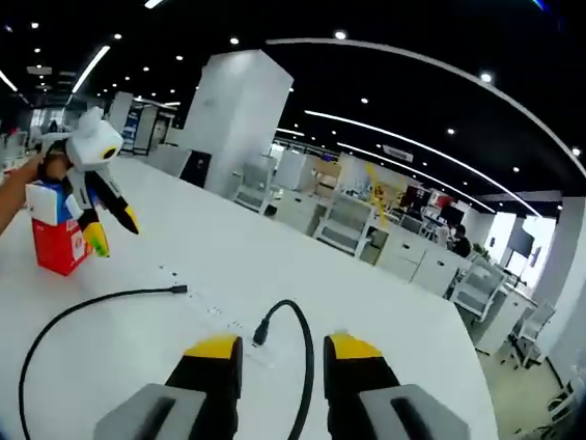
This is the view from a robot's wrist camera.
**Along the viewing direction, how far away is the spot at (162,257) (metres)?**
0.379

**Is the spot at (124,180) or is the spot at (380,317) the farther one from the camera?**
spot at (124,180)

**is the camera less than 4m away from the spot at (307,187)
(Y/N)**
Y

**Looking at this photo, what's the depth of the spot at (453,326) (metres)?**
0.457

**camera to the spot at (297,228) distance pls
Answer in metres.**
2.287

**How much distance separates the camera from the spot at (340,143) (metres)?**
4.641

